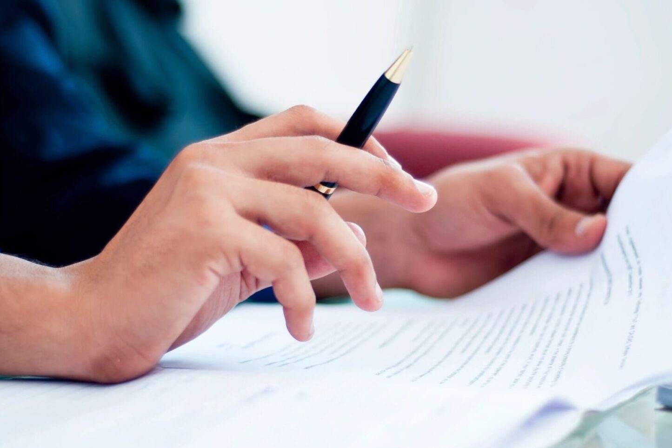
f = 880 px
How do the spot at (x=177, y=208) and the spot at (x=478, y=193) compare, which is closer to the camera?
The spot at (x=177, y=208).

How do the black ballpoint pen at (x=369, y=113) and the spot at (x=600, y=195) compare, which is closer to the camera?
The black ballpoint pen at (x=369, y=113).

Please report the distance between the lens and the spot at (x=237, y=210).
392 millimetres.

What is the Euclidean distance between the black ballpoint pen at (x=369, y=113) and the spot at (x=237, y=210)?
80 millimetres.

